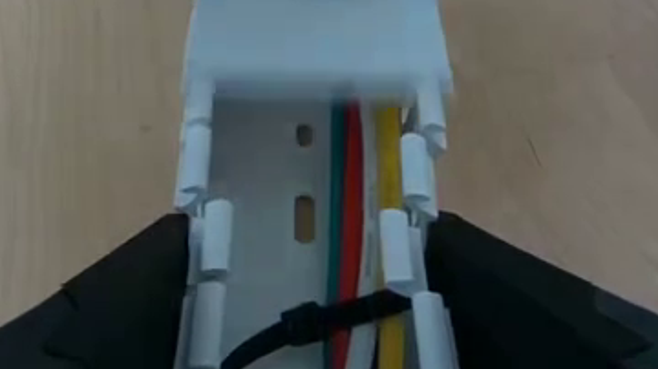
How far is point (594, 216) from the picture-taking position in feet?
0.500

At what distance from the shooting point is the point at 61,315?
0.066 m

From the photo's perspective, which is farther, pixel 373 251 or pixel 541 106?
pixel 541 106

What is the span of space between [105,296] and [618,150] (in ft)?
0.461

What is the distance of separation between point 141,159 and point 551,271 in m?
0.106

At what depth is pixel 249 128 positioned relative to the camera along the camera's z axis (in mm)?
148

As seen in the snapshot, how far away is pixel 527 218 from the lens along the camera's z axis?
0.497 ft

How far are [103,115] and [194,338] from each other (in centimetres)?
9.1

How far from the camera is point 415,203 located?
107 mm

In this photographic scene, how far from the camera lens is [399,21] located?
12.2 centimetres

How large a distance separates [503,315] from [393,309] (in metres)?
0.036

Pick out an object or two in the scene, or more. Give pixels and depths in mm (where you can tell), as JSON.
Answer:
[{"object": "slotted duct", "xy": [300, 196], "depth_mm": 139}, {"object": "cables", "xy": [368, 196]}, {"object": "ziptie", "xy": [300, 327], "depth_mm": 122}]

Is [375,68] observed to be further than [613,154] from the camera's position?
No

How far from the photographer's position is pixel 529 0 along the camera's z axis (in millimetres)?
196

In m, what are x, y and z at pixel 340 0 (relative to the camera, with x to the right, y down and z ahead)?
(0.002, -0.039, 0.123)

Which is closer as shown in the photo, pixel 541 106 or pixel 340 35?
pixel 340 35

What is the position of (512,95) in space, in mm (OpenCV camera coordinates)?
(51, -25, 173)

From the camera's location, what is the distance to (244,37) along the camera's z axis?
0.382 ft
